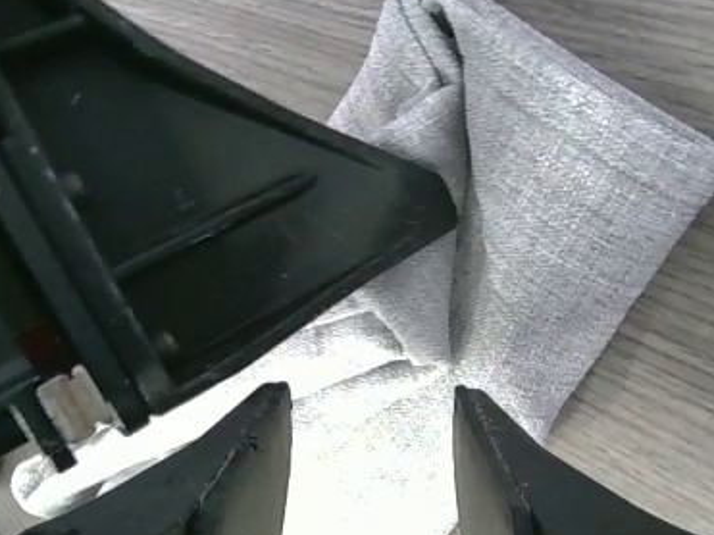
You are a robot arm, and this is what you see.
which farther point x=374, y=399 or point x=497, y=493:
point x=374, y=399
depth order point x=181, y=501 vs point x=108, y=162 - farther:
point x=108, y=162
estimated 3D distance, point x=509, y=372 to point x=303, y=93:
4.1 inches
